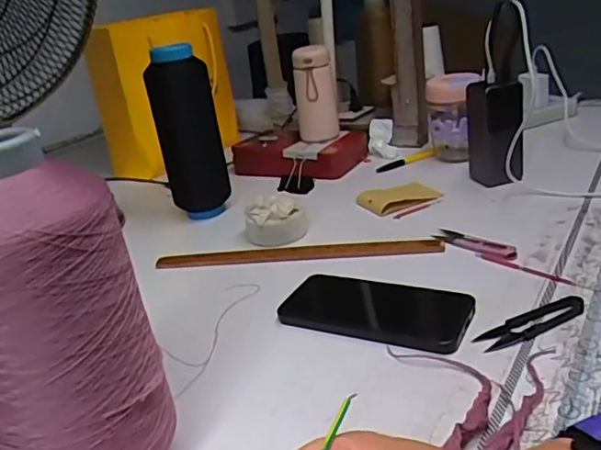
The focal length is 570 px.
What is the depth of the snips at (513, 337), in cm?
45.3
